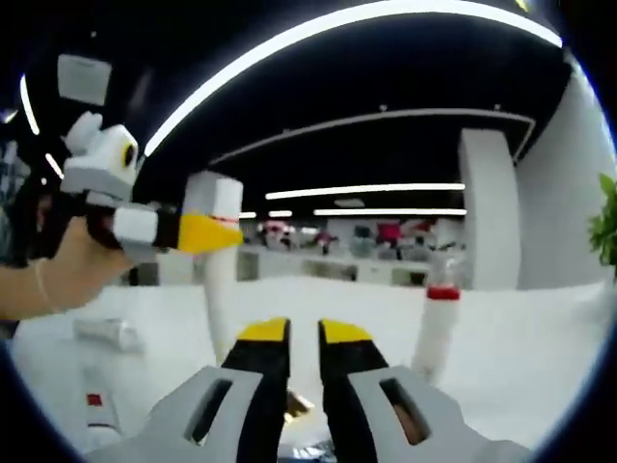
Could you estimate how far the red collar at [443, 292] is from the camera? 0.160 m.
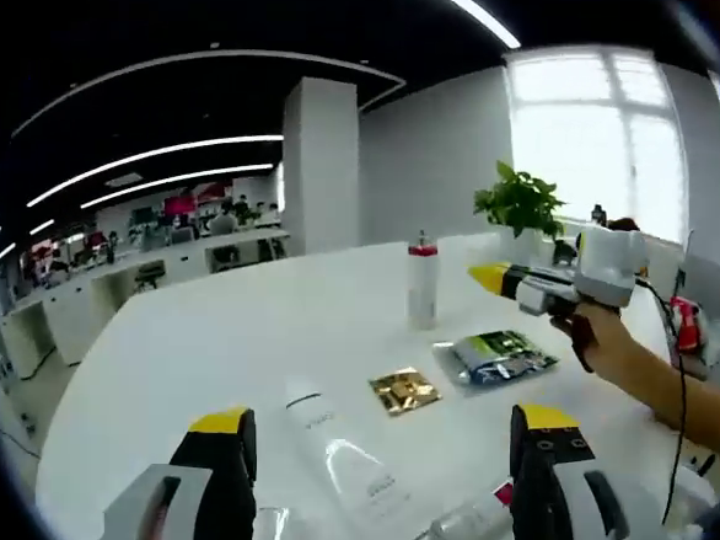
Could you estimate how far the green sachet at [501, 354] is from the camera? 0.303 m.
